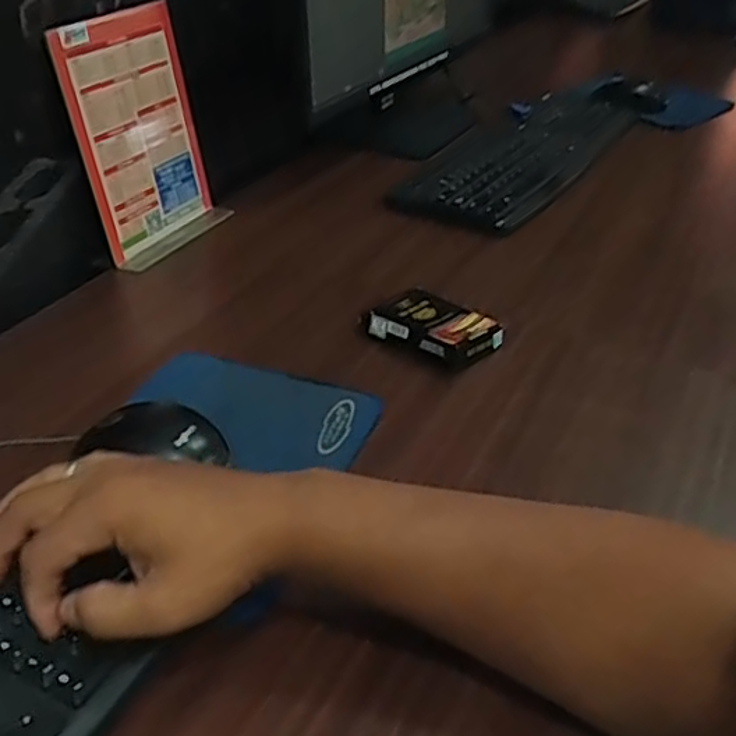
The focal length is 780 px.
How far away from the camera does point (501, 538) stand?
1.160ft

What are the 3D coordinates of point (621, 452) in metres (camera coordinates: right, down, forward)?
(0.167, 0.056, 0.511)

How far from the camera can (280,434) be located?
542 millimetres

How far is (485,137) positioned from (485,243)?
0.271m

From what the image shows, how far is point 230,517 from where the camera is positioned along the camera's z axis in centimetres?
36.4

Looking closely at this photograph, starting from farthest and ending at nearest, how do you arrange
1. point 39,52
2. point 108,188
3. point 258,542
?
1. point 108,188
2. point 39,52
3. point 258,542

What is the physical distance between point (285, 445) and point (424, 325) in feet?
0.535

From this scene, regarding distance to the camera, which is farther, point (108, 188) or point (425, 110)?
point (425, 110)

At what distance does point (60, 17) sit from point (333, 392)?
1.292 feet

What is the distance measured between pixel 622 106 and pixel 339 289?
0.622 meters

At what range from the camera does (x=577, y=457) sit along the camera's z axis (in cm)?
52.4

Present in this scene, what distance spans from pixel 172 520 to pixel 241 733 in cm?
10.5

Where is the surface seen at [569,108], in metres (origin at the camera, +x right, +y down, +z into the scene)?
(0.278, -0.359, 1.074)

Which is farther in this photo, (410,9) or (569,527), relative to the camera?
(410,9)

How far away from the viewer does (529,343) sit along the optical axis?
0.632 meters

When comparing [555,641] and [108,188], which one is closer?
[555,641]

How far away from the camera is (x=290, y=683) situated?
1.259 feet

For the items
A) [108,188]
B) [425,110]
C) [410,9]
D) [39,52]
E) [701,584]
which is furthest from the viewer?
[425,110]

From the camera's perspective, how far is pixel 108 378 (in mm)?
643

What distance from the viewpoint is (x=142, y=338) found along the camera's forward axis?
0.703m

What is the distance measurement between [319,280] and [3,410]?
29.8 centimetres

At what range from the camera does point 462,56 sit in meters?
1.155

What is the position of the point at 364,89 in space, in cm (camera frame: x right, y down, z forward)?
(-0.4, -32.4, 90.6)
